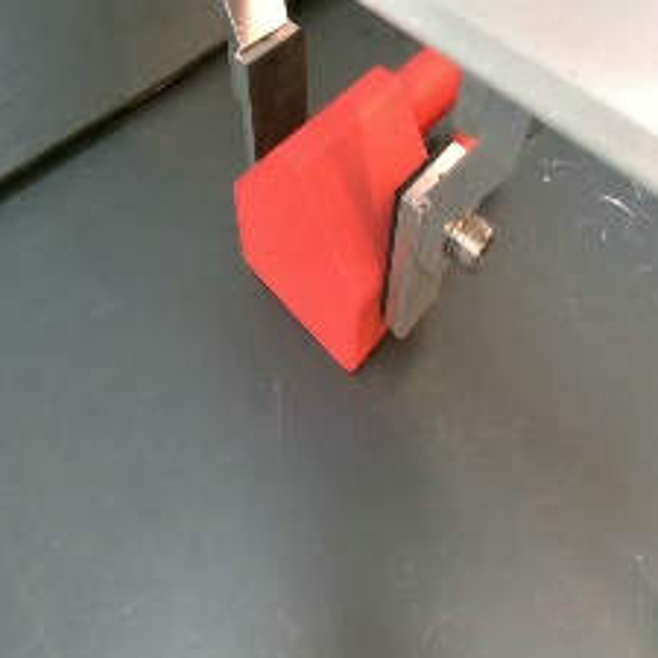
Q: What's the range from the camera to the surface at <580, 372>?
A: about 141 mm
Q: What's the range from the camera to the surface at <162, 407>?
A: about 138 mm
Q: What's the range from the camera to the surface at <606, 516>?
A: about 121 mm
Q: What's the range from the camera to the surface at <147, 4>?
A: about 204 mm
